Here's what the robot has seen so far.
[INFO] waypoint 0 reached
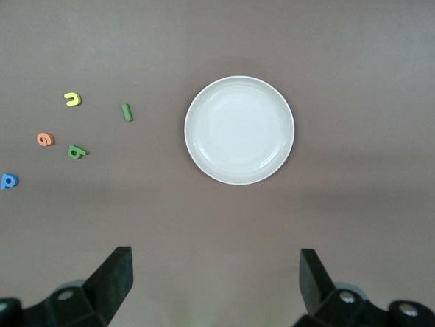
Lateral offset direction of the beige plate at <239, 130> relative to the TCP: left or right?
Right.
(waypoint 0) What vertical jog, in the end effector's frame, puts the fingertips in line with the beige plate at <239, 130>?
Up 0.055 m.
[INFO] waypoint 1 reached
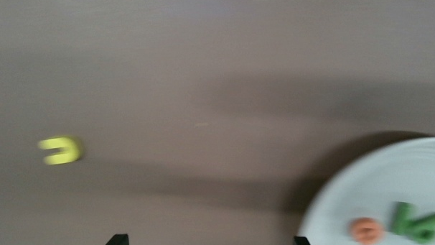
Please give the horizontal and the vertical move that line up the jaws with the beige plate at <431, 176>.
Right 0.186 m; up 0.020 m.
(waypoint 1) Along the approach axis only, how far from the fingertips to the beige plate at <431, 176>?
Around 0.077 m.
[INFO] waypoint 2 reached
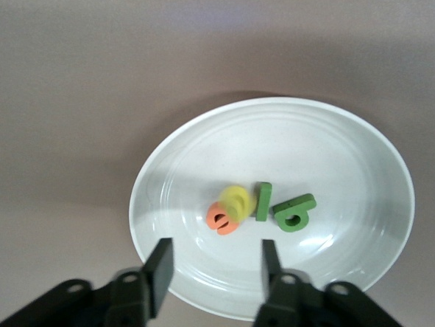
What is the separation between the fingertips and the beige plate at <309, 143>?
Around 0.093 m.
